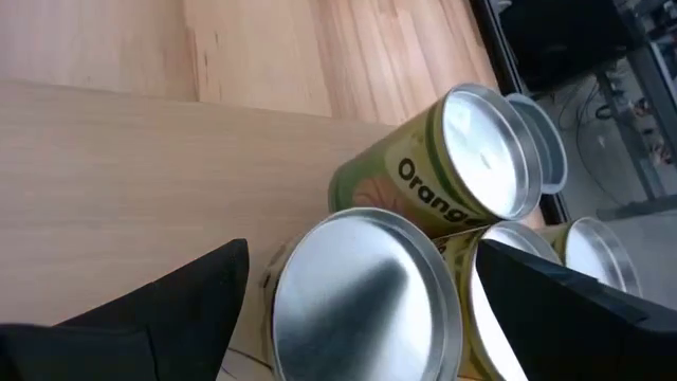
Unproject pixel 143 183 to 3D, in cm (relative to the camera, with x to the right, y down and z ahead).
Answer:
(-9.8, -0.5, 17.4)

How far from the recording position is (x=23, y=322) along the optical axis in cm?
13.9

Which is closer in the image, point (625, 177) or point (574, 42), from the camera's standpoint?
point (574, 42)

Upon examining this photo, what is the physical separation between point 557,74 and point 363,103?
2388 millimetres

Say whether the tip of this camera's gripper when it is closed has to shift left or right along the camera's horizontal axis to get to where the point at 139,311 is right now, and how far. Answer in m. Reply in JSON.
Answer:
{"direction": "left", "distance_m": 0.046}

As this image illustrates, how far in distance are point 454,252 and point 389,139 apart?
6.9cm

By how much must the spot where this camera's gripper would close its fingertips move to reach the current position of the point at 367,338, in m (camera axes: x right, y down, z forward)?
(0.000, 0.029, 0.004)

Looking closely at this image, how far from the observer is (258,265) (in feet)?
0.623

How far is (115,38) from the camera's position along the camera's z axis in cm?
22.7

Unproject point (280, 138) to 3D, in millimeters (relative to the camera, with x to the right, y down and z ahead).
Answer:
(-35, -36, 222)

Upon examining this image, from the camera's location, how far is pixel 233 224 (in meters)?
0.190

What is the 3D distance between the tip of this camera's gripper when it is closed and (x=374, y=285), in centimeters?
1.8

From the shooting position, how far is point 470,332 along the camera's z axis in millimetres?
123

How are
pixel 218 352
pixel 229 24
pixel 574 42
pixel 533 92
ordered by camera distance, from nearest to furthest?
pixel 218 352
pixel 229 24
pixel 574 42
pixel 533 92

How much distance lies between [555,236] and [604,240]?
42 mm

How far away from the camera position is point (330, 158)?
0.235 meters

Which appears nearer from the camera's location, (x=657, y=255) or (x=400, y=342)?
(x=400, y=342)

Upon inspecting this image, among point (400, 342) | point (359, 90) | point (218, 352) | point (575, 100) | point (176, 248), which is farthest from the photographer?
point (575, 100)

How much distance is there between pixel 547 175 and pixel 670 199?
2.937 m

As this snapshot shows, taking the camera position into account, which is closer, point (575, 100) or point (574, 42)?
point (574, 42)

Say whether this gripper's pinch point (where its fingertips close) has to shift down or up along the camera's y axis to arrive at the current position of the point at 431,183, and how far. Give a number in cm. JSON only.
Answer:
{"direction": "up", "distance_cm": 2.3}

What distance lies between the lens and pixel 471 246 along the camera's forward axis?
0.136m

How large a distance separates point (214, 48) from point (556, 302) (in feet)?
0.891

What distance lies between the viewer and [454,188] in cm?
14.5

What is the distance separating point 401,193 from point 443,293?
5.5 centimetres

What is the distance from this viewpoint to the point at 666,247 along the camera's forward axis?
2.566 meters

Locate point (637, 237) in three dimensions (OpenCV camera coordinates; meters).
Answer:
(2.138, 0.311, 2.408)
